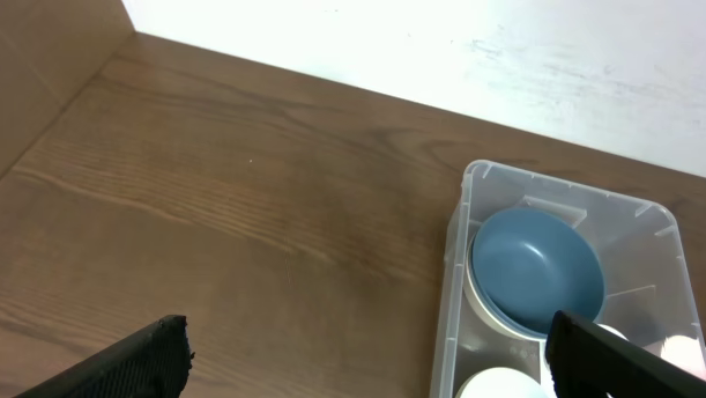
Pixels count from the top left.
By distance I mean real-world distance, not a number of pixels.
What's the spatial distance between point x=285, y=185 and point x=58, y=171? 34.3cm
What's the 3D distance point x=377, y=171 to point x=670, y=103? 47.6cm
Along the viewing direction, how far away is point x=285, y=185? 59.8cm
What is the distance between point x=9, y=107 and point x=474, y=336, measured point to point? 73.2cm
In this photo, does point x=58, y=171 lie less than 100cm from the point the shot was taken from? yes
